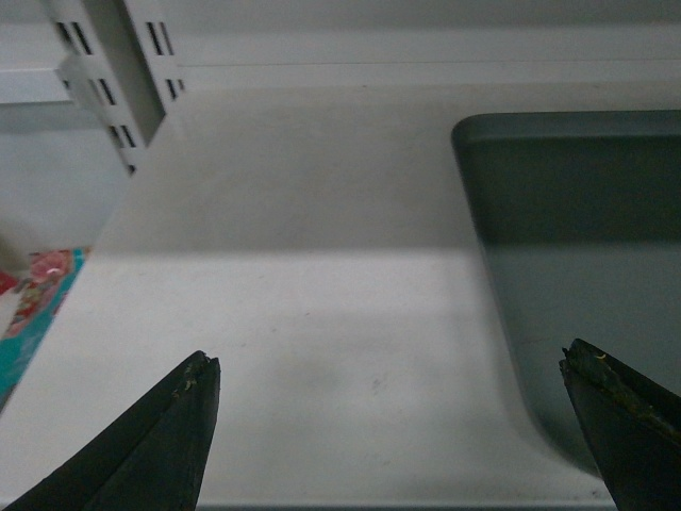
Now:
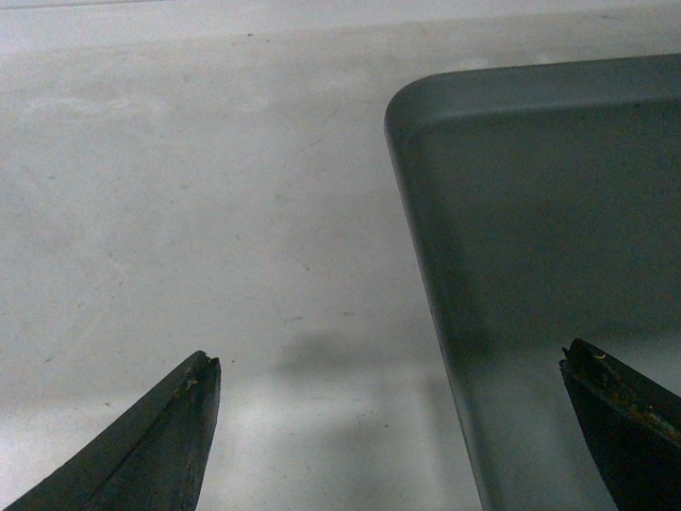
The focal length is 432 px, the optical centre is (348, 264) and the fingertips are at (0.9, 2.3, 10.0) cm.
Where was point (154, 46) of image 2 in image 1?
[308, 89]
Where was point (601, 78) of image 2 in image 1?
[587, 122]
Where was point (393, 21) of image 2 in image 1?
[455, 83]
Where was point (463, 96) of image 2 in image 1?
[497, 127]
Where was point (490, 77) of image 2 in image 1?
[514, 117]
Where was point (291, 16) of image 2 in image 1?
[390, 77]
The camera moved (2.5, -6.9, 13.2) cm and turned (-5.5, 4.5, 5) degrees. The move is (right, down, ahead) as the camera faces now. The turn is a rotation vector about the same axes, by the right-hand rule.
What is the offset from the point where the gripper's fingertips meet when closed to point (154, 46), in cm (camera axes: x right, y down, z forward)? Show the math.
Same point in image 1: (308, 89)
Lens distortion: small
Without the rotation = (308, 89) rotated by (5.5, -4.5, -5) degrees = (253, 42)
Parallax in x = 253 - 154 = 99 px
Pixels from centre = 253 - 348 = -95 px
Depth = (focal length · move right - pixels from centre · move ahead) / parallax = (432 · 2.5 - (-95) · 13.2) / 99 = (1080 - (-1254)) / 99 = 2334 / 99 = 23.6 cm
Right of the camera ≈ -10.7 cm
Down from the camera ≈ -12.1 cm
Offset = (right, down, depth) - fingertips = (-10.7, -12.1, 23.6) - (0.9, 2.3, 10.0) = (-11.6, -14.4, 13.6) cm
If I closed now, would that point be between the fingertips? no
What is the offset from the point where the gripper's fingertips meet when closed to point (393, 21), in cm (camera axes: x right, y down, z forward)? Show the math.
Same point in image 1: (455, 83)
Lens distortion: small, but the parallax is too slight for a reliable depth
Depth ≈ 24.7 cm
Right of the camera = (x - centre x) · depth / focal length = (393 - 348) · 24.7 / 432 = 2.6 cm
Down from the camera = (y - centre y) · depth / focal length = (21 - 264) · 24.7 / 432 = -13.9 cm
Offset = (right, down, depth) - fingertips = (2.6, -13.9, 24.7) - (0.9, 2.3, 10.0) = (1.7, -16.2, 14.7) cm
If I closed now, would that point be between the fingertips? no
